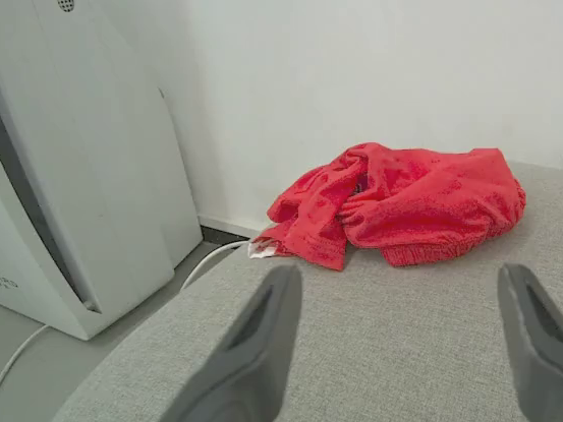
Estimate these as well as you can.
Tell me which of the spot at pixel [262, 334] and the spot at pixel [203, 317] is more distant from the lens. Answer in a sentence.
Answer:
Between the spot at pixel [262, 334] and the spot at pixel [203, 317], the one lying at greater depth is the spot at pixel [203, 317].
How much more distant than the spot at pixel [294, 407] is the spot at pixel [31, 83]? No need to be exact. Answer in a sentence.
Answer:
The depth gap between the spot at pixel [294, 407] and the farther spot at pixel [31, 83] is 0.47 m.
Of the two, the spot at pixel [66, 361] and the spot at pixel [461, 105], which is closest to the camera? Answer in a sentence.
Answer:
When the spot at pixel [66, 361] and the spot at pixel [461, 105] are compared by distance to the camera, the closer is the spot at pixel [461, 105].
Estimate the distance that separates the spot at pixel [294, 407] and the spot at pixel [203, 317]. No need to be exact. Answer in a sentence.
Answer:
The actual distance between the spot at pixel [294, 407] and the spot at pixel [203, 317] is close to 0.12 m.
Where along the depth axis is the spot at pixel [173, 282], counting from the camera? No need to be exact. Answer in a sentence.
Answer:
The spot at pixel [173, 282] lies at roughly 1.12 m from the camera.
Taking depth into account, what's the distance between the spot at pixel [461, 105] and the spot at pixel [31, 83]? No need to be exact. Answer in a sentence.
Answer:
The 3D distance between the spot at pixel [461, 105] and the spot at pixel [31, 83] comes to 0.59 m.
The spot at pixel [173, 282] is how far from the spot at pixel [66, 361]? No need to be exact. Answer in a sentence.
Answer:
The actual distance between the spot at pixel [66, 361] and the spot at pixel [173, 282] is close to 0.23 m.
